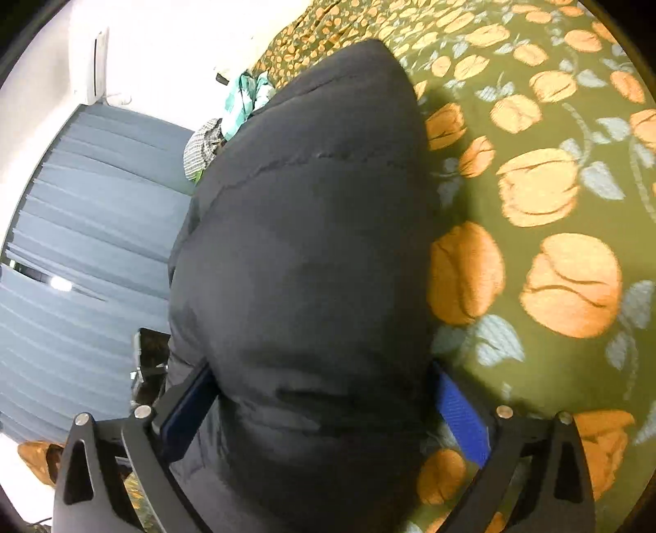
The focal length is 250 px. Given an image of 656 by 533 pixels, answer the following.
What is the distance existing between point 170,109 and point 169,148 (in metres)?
0.357

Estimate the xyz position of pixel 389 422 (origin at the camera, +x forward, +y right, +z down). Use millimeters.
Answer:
(88, 25, 54)

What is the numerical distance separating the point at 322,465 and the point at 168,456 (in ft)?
0.184

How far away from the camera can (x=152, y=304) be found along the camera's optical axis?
151.3cm

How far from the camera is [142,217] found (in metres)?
1.473

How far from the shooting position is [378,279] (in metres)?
0.084

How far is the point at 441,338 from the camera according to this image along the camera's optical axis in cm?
12.0

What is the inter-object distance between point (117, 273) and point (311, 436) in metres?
1.966

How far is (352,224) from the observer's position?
85mm

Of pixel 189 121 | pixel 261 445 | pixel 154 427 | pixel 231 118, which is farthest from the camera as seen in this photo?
pixel 189 121

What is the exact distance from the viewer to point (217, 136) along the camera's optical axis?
1629mm

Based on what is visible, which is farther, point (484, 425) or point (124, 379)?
point (124, 379)

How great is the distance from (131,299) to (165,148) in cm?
128.4

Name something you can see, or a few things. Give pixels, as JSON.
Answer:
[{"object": "olive orange-flowered bedspread", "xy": [553, 205]}]

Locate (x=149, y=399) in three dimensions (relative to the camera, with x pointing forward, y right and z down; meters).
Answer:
(0.262, -0.241, 0.157)

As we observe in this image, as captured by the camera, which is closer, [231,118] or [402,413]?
[402,413]

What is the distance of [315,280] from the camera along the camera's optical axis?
8.4 cm

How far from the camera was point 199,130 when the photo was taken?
1688mm
